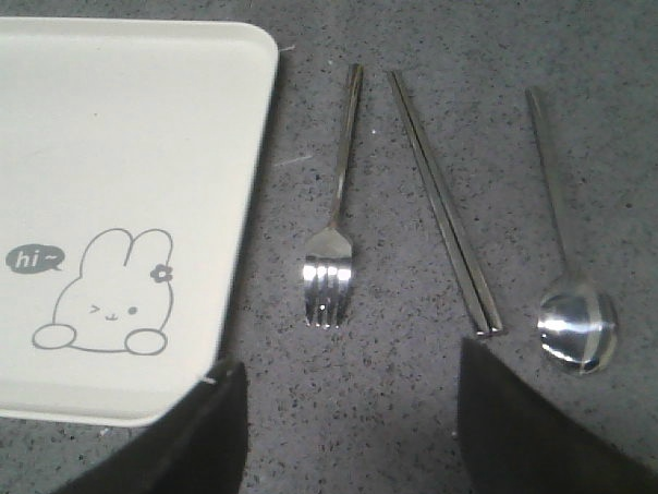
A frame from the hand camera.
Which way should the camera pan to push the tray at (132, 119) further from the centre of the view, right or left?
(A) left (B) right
B
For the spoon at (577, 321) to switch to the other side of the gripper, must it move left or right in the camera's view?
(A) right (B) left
B
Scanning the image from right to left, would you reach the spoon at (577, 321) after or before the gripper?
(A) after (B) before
B
